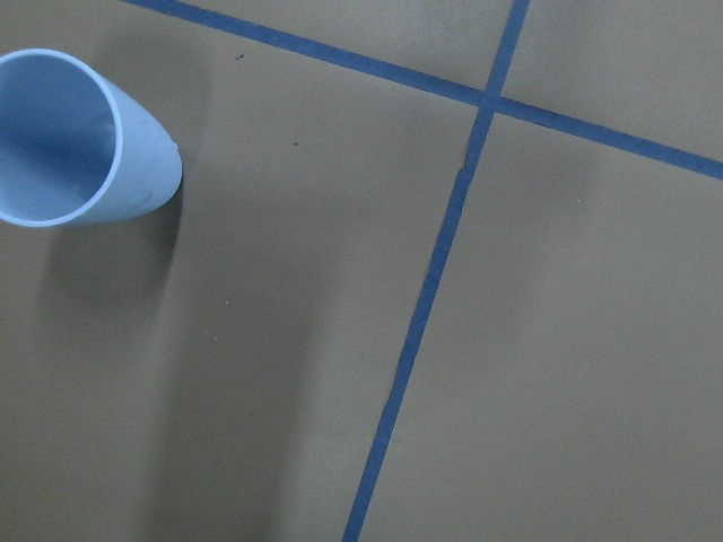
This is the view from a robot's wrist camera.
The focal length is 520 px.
Give the depth of pixel [359, 184] relative to the camera. Round it. 33 centimeters.
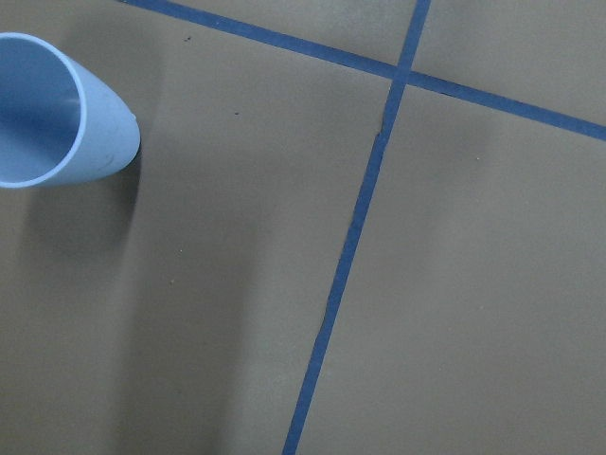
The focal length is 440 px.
Give the depth of pixel [222, 427] relative to the camera. Round it. 34 centimeters.
